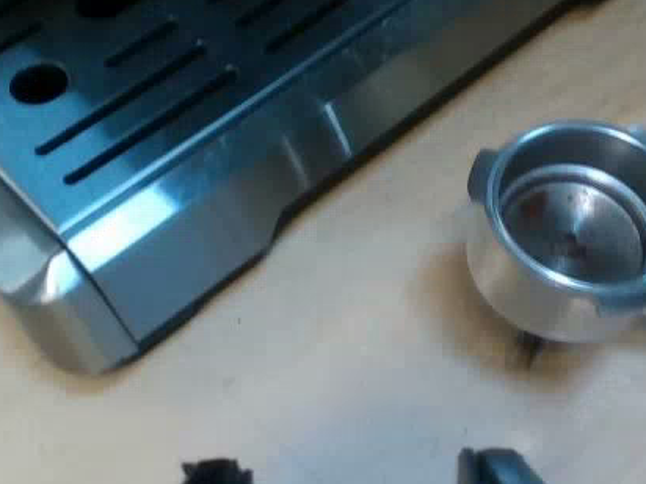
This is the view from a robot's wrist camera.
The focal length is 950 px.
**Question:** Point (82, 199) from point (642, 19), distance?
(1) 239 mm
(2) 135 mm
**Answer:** (1)

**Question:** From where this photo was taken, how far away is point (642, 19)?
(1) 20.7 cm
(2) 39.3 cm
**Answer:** (2)

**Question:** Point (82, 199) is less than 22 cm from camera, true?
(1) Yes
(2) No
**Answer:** (2)

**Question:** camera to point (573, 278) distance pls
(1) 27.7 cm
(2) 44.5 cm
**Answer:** (1)

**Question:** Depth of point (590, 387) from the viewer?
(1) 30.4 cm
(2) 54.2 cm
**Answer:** (1)

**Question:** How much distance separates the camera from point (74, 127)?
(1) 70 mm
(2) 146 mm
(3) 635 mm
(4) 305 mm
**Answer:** (4)

